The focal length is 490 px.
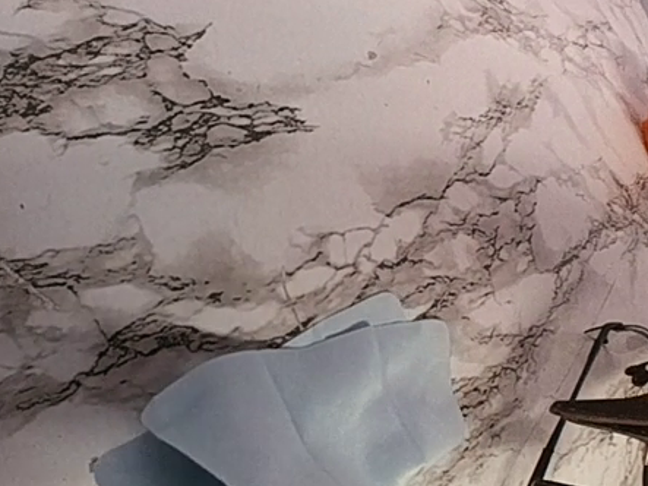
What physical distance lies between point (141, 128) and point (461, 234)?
0.477 feet

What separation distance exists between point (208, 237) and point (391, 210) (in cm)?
7.9

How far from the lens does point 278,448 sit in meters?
0.125

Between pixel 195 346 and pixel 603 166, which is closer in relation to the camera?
pixel 195 346

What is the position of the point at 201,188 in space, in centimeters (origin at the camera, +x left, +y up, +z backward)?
(4.1, 1.9, -16.3)

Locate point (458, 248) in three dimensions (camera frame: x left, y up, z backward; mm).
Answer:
(-61, -2, -220)

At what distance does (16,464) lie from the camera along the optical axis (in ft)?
0.375

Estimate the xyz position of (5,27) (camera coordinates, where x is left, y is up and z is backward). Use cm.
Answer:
(10.8, 7.9, -13.7)

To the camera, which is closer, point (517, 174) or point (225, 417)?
point (225, 417)

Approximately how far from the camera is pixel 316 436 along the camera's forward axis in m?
0.135

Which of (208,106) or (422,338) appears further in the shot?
(422,338)

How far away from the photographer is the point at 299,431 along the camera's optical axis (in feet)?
0.436

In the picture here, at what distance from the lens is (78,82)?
0.148m

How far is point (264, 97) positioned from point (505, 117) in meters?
0.149

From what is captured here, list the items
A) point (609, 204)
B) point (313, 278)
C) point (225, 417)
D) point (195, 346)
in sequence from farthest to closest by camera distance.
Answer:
1. point (609, 204)
2. point (313, 278)
3. point (195, 346)
4. point (225, 417)

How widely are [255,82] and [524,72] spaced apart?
19.1cm

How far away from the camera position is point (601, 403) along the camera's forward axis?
0.593 ft

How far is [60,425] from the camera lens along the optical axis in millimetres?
124

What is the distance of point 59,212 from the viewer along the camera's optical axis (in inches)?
5.40

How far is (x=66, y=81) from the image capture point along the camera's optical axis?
0.478 ft

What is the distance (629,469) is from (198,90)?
35.9cm

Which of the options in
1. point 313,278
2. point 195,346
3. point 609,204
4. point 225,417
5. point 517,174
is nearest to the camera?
point 225,417

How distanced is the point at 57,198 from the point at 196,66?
0.071 m
